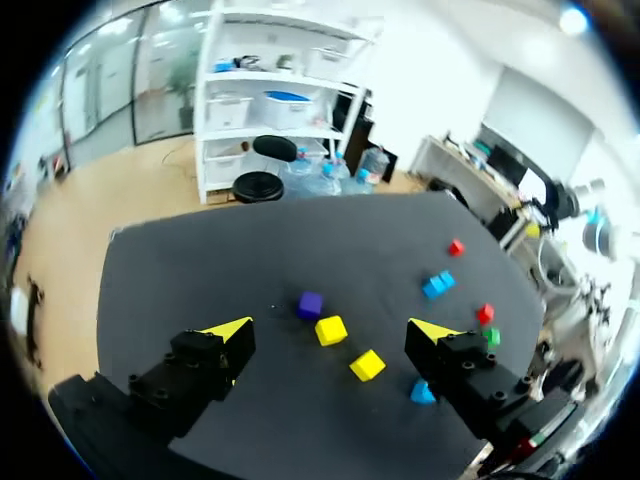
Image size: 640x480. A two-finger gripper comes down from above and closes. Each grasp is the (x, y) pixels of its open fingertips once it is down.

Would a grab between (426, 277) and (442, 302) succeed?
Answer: Yes

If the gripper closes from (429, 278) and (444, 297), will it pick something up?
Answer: Yes

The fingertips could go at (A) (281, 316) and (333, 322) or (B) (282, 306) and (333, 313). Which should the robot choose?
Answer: B

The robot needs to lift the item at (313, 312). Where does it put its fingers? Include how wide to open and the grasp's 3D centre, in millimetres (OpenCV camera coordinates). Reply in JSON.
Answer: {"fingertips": [[291, 304], [325, 313]], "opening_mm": 51, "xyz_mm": [-30, 94, 295]}

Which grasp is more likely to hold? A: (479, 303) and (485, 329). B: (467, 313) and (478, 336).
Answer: A

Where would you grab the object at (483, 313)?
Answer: [[477, 305], [488, 327]]

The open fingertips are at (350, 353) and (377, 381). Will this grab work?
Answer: Yes

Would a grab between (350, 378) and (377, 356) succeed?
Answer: Yes

